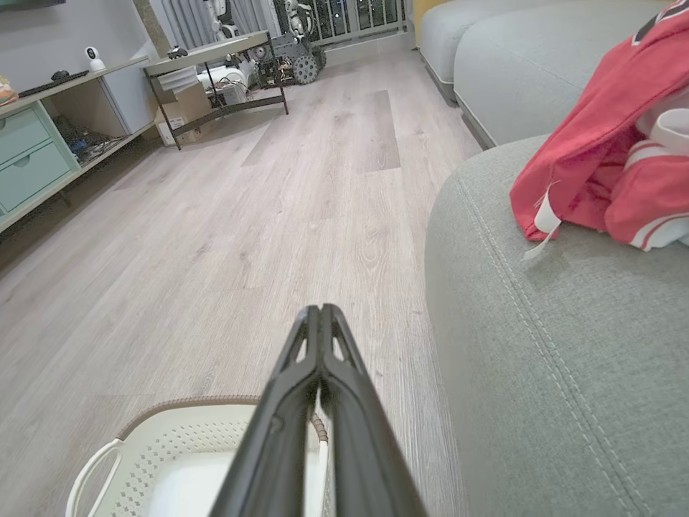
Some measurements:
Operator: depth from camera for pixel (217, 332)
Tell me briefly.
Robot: Estimated at 78.5 cm.
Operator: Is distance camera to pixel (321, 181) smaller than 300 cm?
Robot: Yes
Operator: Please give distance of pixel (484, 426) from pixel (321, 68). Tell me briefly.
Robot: Looks like 335.5 cm.
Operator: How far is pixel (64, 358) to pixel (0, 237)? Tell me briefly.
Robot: Best guess: 123.6 cm.
